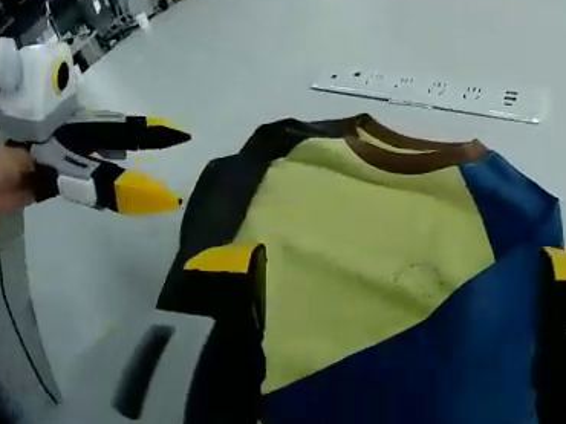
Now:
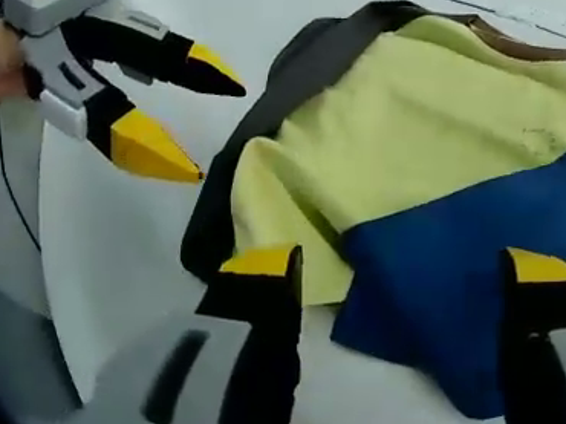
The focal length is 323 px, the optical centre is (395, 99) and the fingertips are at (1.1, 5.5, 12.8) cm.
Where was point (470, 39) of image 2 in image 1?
[350, 160]
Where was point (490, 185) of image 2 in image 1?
[372, 351]
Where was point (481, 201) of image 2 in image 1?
[366, 367]
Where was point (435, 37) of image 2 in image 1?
[319, 161]
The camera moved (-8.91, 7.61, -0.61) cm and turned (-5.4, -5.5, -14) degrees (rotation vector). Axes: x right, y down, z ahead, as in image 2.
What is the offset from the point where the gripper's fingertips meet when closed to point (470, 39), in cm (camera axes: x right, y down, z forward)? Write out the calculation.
In image 1: (350, 160)
Lens distortion: small
Without the rotation = (350, 160) rotated by (5.4, 5.5, 14) degrees = (372, 120)
Disparity in x = 372 − 470 = -98 px
Pixels from centre = 372 − 395 = -23 px
Depth = (focal length × move right − pixels from centre × move ahead) ÷ disparity = (323 × (-8.91) − (-23) × (-0.61)) ÷ (-98) = (-2877.93 − 14.03) ÷ (-98) = -2891.96 ÷ (-98) = 29.5 cm
Right of the camera ≈ 7.1 cm
Down from the camera ≈ -5.7 cm
From the fingertips = (right, down, depth) − fingertips = (7.1, -5.7, 29.5) − (1.1, 5.5, 12.8) = (6.0, -11.2, 16.7) cm
Between the fingers? no
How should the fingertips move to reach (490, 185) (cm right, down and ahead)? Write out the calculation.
In image 1: (372, 351)
Lens distortion: too large to triangulate
Depth by eye ≈ 15.3 cm
Right of the camera ≈ 4.8 cm
Down from the camera ≈ 4.4 cm
From the fingertips = (right, down, depth) − fingertips = (4.8, 4.4, 15.3) − (1.1, 5.5, 12.8) = (3.7, -1.1, 2.5) cm
Between the fingers? no
